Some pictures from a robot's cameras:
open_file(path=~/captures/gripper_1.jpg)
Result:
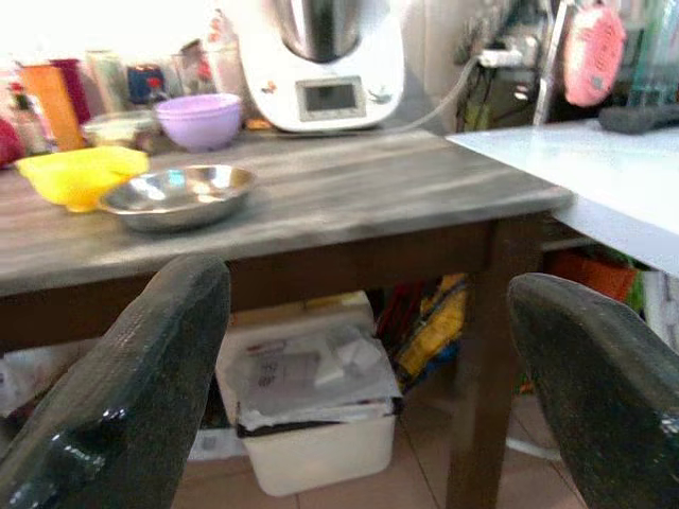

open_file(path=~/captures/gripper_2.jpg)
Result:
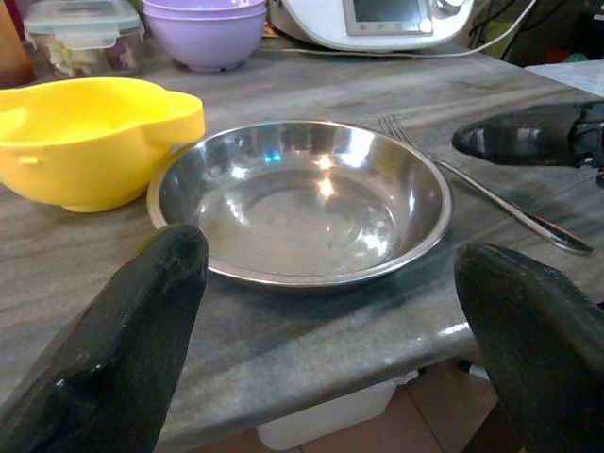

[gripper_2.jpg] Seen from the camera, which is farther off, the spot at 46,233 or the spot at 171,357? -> It would be the spot at 46,233.
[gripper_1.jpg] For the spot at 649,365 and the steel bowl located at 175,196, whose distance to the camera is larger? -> I think the steel bowl located at 175,196.
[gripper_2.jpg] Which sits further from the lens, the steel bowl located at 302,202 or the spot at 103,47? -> The spot at 103,47 is farther.
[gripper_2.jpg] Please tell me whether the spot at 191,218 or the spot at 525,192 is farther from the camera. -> The farther one is the spot at 525,192.
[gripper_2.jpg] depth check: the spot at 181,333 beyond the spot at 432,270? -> No.
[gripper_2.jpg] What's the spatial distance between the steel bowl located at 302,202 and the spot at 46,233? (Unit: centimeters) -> Roughly 14.8 cm in a straight line.
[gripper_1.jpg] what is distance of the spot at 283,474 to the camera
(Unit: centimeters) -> The camera is 87.7 cm from the spot at 283,474.
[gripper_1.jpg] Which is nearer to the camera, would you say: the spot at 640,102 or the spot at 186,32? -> Going with the spot at 640,102.
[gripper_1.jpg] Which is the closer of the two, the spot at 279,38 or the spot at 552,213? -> Pretty sure it's the spot at 552,213.
